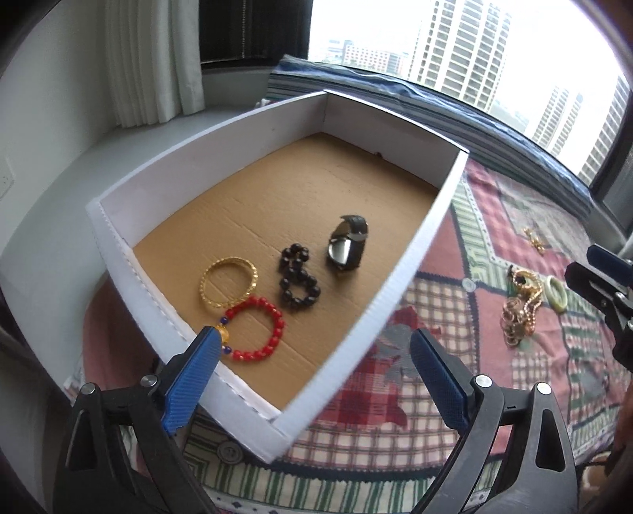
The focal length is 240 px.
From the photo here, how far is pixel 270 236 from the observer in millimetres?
302

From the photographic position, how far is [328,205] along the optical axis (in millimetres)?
347

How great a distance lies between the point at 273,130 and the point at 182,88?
1.425 ft

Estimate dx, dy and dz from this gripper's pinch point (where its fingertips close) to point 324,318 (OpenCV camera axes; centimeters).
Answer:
(1.1, 2.3, 11.6)

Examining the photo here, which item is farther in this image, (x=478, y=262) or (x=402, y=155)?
(x=402, y=155)

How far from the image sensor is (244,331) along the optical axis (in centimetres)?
23.0

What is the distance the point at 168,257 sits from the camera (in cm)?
27.1

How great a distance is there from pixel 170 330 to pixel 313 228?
0.742 ft

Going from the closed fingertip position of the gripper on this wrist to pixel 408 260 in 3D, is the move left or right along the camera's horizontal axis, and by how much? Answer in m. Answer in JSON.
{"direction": "right", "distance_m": 0.073}

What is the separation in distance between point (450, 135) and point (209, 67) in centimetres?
79.9

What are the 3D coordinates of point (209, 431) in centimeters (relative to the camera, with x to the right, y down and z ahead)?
(-9.5, 15.4, 16.7)

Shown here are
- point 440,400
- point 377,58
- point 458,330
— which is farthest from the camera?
point 377,58

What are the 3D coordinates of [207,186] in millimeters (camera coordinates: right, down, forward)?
(-165, -118, 342)

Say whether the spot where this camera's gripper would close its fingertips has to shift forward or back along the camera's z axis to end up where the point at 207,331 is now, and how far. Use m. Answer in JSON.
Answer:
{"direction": "back", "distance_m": 0.030}

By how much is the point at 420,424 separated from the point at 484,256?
0.919ft

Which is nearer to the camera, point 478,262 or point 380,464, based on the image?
point 380,464

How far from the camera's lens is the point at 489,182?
0.45 m

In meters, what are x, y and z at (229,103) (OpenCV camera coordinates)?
(-0.256, -0.482, 0.594)

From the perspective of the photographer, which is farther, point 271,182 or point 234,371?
point 271,182

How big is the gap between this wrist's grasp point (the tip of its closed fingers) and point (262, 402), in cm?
11.5

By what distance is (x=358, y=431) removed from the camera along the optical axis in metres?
0.18

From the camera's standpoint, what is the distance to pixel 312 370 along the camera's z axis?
21.5 centimetres

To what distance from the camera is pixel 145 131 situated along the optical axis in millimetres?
519

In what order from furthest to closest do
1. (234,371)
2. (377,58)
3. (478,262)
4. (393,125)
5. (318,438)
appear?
(377,58) > (393,125) > (478,262) > (234,371) > (318,438)

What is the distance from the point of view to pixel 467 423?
0.05m

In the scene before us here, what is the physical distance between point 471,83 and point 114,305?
39.48 inches
